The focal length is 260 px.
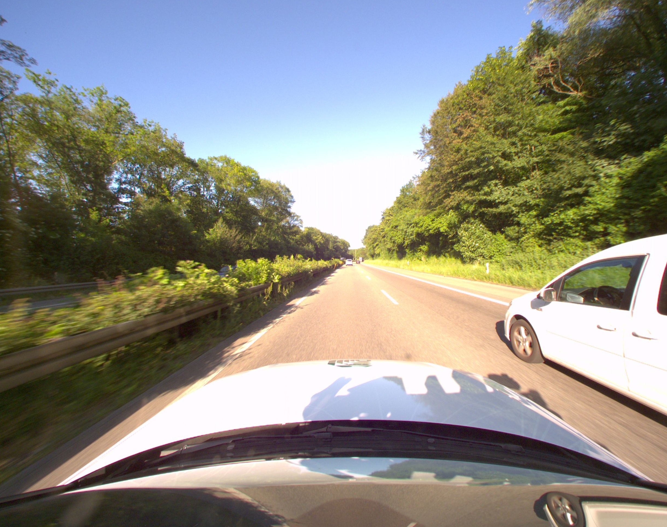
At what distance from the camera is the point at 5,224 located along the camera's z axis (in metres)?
15.8

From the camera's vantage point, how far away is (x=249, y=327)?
6070 mm

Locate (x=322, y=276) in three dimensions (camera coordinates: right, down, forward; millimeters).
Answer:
(-954, 1152, 23902)

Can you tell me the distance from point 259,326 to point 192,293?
171 cm

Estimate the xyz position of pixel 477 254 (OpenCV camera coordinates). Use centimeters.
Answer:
(1252, -80, 2237)

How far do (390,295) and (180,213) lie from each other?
31.8m

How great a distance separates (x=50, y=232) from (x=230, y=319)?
20263 millimetres

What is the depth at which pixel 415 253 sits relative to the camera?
1818 inches

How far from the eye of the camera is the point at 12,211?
16341 mm

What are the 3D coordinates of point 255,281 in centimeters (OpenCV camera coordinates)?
(-265, 62, 927)

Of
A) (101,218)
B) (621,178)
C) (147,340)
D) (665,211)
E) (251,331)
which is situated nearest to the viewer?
(147,340)

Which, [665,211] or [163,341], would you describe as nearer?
[163,341]

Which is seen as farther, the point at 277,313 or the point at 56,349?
the point at 277,313

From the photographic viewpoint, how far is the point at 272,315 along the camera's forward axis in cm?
745

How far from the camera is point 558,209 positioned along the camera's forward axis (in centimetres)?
1387

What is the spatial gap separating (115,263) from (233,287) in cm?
2271

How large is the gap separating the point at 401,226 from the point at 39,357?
50953 mm

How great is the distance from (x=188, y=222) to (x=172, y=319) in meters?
34.9

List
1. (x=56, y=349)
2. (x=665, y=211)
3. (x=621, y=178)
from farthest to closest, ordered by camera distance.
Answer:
1. (x=621, y=178)
2. (x=665, y=211)
3. (x=56, y=349)

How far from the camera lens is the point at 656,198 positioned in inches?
377

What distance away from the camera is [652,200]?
9687 millimetres

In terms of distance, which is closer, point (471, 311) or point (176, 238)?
point (471, 311)

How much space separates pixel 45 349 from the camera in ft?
8.85
